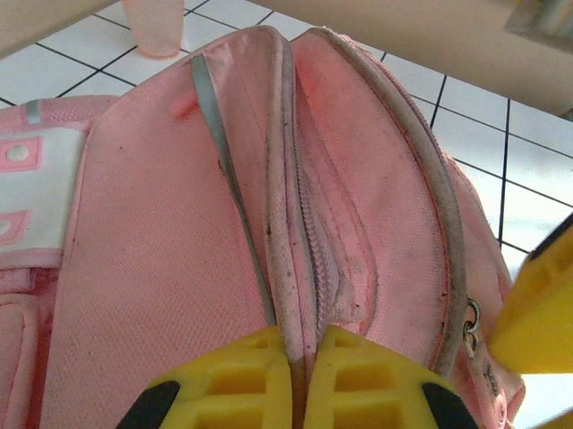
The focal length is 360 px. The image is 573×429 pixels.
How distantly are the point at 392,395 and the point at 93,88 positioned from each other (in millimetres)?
463

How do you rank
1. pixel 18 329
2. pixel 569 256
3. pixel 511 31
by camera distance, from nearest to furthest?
pixel 569 256 < pixel 18 329 < pixel 511 31

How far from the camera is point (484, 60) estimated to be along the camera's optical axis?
556mm

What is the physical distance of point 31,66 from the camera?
0.418 meters

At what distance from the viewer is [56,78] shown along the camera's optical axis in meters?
0.412

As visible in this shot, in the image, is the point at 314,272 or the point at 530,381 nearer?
the point at 314,272

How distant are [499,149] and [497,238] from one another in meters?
0.151

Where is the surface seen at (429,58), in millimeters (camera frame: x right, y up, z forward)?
(240, 263, 584)

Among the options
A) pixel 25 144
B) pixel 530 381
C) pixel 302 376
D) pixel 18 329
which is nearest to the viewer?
pixel 302 376

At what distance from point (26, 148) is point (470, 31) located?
601mm

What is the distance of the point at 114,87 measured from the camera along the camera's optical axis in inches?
16.42

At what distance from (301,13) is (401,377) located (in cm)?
67.4

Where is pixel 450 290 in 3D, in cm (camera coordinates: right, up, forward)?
(5.1, -2.3, 10.8)

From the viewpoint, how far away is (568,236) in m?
0.115

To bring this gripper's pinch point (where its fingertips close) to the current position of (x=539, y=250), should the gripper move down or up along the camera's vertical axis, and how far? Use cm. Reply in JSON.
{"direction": "up", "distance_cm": 2.2}

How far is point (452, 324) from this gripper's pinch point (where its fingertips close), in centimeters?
5.1

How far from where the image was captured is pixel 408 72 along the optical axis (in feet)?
1.756

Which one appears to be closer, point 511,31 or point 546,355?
point 546,355

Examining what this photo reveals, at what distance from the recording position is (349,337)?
0.274 ft

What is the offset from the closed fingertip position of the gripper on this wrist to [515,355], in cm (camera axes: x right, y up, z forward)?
(7.7, -1.3, 2.5)

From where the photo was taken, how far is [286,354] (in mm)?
74

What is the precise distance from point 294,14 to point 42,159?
0.537m

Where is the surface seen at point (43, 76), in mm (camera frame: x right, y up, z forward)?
(-283, 164, 411)

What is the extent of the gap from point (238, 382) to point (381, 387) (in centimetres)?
2.8

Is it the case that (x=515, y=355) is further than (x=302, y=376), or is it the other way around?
(x=515, y=355)

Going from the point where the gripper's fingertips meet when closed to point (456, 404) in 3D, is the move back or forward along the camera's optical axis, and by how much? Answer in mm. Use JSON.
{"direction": "back", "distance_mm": 35}

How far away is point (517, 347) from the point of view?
117 mm
